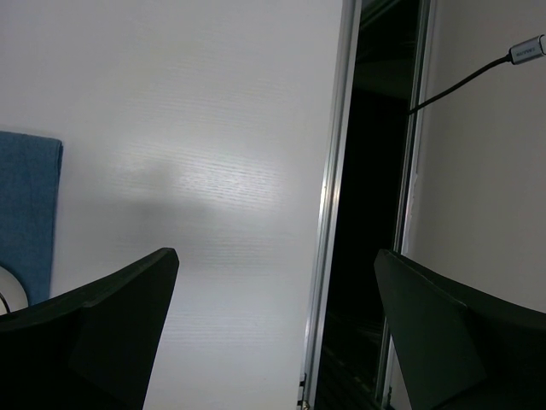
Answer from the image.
> How far is the spot at pixel (322, 175) away from the spot at pixel (159, 202) in cm? No need to be exact. Digits only.
21
> Compared with the spot at pixel (176, 140), is the spot at pixel (322, 175) closer to the camera? Reply YES or NO.
NO.
> Depth reading at the spot at pixel (113, 313) in cm? No need to be exact. Digits only.
10
> Compute the depth of the spot at pixel (263, 346) in camera coordinates. Measure in cm. No need to be exact. Digits only.
45
> ok so the spot at pixel (415, 362) and the spot at pixel (484, 127), which one is further away from the camera in this shot
spot at pixel (484, 127)
